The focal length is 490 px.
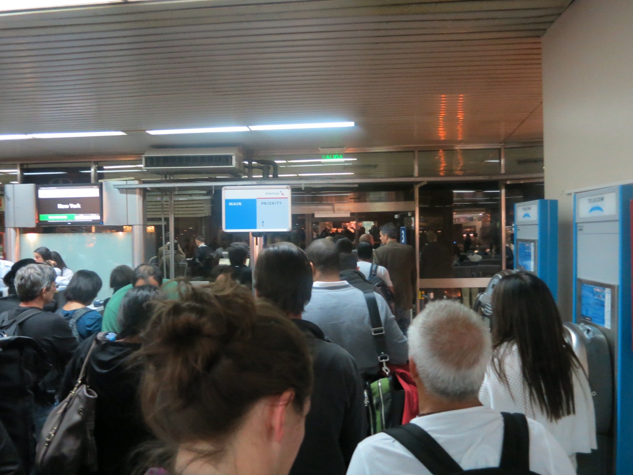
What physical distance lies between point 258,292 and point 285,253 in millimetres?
201

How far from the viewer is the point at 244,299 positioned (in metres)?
0.93

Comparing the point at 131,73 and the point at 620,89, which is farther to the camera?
the point at 131,73

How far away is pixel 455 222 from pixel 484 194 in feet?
2.05

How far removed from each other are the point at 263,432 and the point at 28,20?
324 cm

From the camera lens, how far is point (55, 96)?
4.60 m

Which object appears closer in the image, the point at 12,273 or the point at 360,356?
the point at 360,356

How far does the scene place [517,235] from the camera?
3.87m

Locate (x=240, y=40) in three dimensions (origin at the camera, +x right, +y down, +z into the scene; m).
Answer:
(-0.53, -1.36, 3.38)

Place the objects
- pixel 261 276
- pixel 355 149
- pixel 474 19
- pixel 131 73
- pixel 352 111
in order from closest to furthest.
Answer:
pixel 261 276 → pixel 474 19 → pixel 131 73 → pixel 352 111 → pixel 355 149

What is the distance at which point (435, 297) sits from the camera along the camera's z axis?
7691 millimetres

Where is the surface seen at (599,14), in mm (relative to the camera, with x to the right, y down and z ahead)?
(1574, -1235, 2715)

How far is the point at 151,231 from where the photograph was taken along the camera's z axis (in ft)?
26.2

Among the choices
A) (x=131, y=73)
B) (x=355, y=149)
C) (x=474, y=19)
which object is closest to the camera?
(x=474, y=19)

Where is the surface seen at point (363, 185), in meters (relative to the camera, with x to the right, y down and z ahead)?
(0.72, -0.80, 7.55)

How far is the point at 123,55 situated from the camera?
3602 mm

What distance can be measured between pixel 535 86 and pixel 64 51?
3.98 meters

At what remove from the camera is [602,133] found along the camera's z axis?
2803mm

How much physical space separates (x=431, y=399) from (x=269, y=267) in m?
0.91

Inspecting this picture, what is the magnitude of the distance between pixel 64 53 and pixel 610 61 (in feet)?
11.7

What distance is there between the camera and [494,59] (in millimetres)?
3826

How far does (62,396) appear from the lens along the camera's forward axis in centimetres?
245

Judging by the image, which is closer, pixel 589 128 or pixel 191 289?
pixel 191 289
